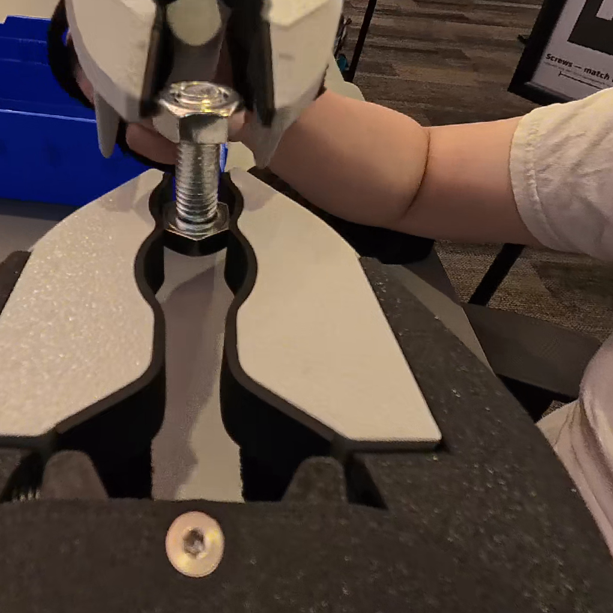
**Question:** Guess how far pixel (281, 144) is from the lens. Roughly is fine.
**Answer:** 33 centimetres

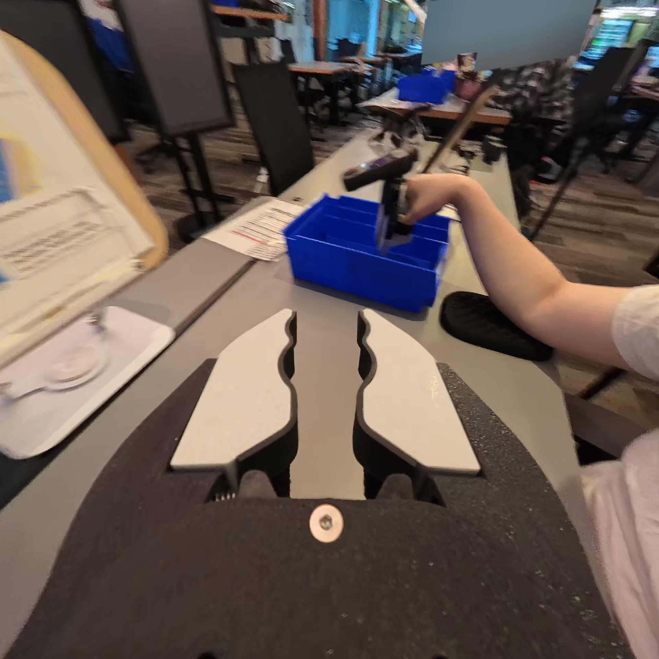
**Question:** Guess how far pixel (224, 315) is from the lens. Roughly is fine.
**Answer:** 49 centimetres

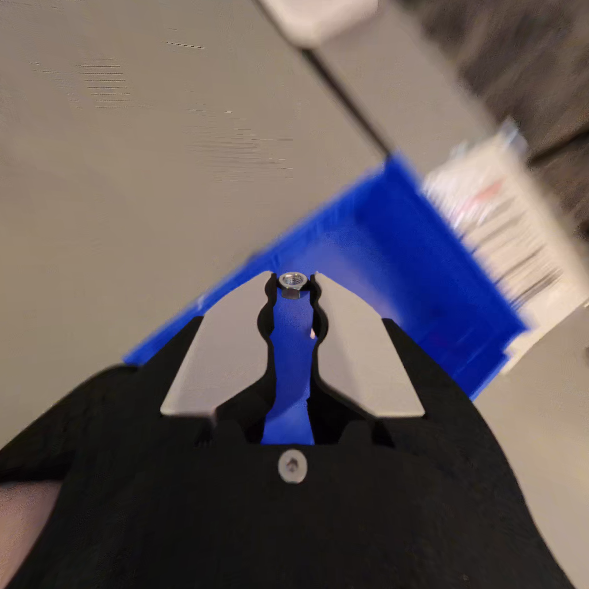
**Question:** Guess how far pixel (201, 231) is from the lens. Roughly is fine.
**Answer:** 29 centimetres

